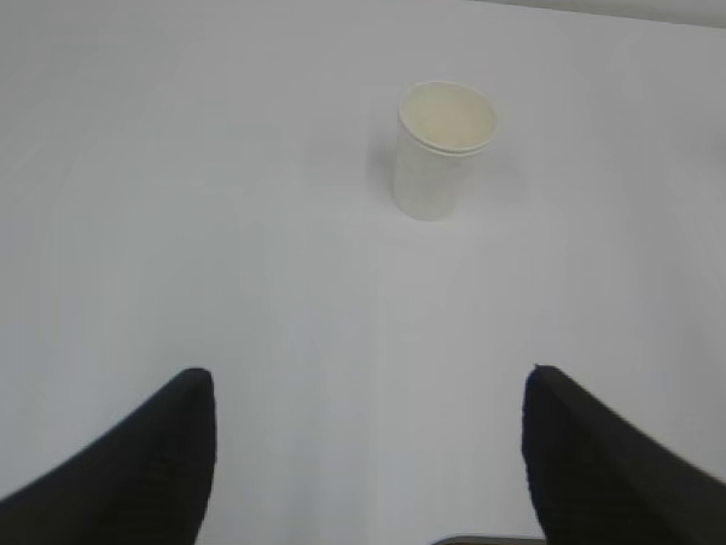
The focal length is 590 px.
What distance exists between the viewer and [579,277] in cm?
45.0

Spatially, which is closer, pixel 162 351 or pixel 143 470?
pixel 143 470

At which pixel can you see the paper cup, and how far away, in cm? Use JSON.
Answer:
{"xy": [442, 150], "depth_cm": 39.9}

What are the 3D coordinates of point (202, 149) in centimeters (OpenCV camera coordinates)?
(-13.2, -10.2, 48.7)

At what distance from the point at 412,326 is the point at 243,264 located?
128 millimetres

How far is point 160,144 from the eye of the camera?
48.6cm

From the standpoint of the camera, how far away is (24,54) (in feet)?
1.753

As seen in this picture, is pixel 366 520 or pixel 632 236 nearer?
pixel 366 520

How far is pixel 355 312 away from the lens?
16.17 inches

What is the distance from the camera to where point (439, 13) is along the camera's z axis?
0.644 m

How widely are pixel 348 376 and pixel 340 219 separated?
0.133m

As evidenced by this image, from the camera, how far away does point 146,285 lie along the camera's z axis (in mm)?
406

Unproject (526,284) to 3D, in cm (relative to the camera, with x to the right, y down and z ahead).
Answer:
(12.1, 0.9, 44.1)

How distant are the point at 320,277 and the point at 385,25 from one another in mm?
331

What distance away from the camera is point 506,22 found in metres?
0.646

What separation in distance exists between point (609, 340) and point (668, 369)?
4.1 cm

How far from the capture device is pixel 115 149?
18.80 inches

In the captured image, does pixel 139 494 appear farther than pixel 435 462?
No
